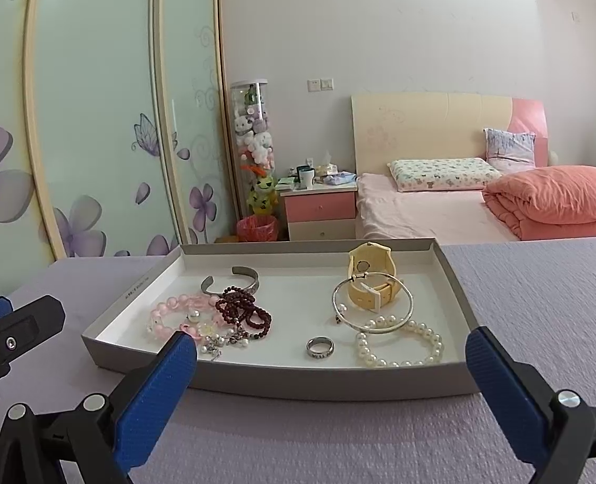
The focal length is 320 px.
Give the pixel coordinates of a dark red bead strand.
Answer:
(243, 310)

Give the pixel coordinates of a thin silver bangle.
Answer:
(375, 313)

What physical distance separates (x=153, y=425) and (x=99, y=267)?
488 millimetres

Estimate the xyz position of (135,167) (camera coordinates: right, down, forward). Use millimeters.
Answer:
(-695, -310, 1229)

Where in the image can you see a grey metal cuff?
[233, 279]

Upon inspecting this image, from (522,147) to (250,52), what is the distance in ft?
6.633

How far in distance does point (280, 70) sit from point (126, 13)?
123.0cm

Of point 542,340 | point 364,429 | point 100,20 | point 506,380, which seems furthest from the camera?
point 100,20

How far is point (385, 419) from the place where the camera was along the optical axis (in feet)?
0.589

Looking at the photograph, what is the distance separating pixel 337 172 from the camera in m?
2.075

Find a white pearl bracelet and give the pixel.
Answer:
(401, 345)

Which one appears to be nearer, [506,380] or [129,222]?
[506,380]

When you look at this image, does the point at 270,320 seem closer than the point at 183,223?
Yes

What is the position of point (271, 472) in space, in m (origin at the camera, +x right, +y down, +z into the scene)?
(-0.019, 0.133, 0.154)

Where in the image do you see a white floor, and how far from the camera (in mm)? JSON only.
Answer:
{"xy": [427, 301], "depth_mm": 291}

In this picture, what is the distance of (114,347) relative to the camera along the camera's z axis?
221mm

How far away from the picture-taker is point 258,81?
1914 millimetres

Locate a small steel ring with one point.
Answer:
(321, 347)

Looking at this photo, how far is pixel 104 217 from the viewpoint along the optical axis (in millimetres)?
1040

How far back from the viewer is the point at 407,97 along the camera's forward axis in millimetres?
1934

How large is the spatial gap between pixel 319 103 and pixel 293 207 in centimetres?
75.7

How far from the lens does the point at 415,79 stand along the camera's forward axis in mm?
1928

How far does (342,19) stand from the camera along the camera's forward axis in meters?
1.841
